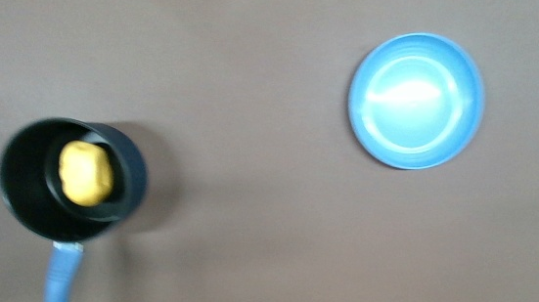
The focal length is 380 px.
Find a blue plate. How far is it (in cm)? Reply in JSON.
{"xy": [416, 101], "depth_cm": 57.3}
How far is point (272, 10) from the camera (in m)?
0.553
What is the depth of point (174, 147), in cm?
58.4
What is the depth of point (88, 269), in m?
0.613
